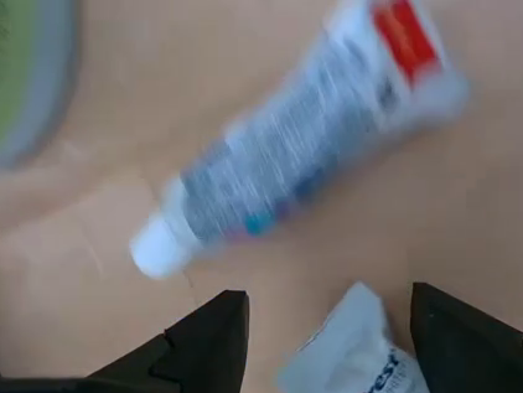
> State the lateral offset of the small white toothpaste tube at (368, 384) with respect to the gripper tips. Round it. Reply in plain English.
0.01 m to the right to line up with the small white toothpaste tube at (368, 384).
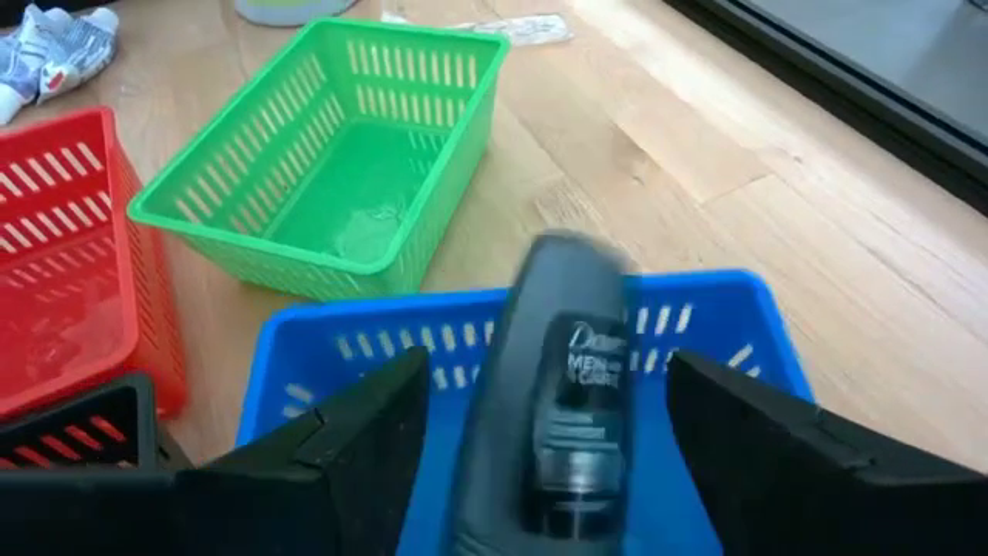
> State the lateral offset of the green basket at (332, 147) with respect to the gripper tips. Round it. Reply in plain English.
0.11 m to the left to line up with the green basket at (332, 147).
